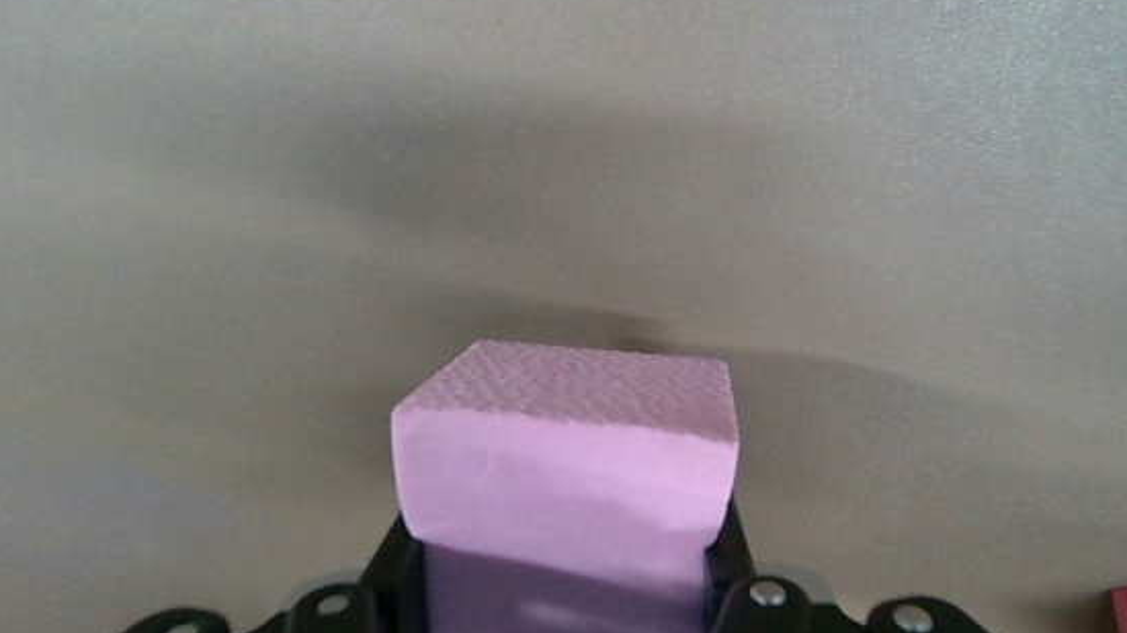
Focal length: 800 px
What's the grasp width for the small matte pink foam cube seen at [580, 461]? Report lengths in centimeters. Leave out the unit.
5.4
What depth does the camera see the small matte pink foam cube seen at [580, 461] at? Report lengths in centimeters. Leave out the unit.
12.3
